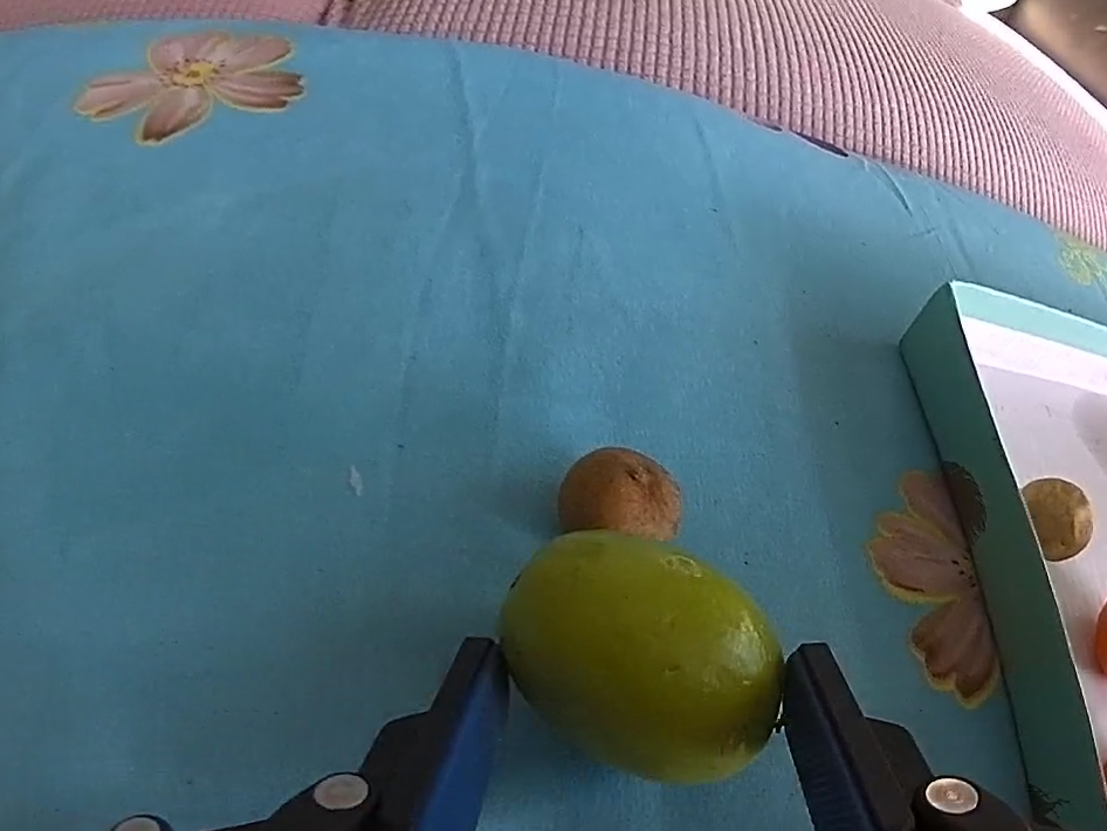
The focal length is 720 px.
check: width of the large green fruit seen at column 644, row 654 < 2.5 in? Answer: Yes.
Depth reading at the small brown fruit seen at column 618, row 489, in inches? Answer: 5.6 in.
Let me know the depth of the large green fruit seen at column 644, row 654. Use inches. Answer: 4.0 in.
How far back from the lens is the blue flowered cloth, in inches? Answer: 5.4 in.
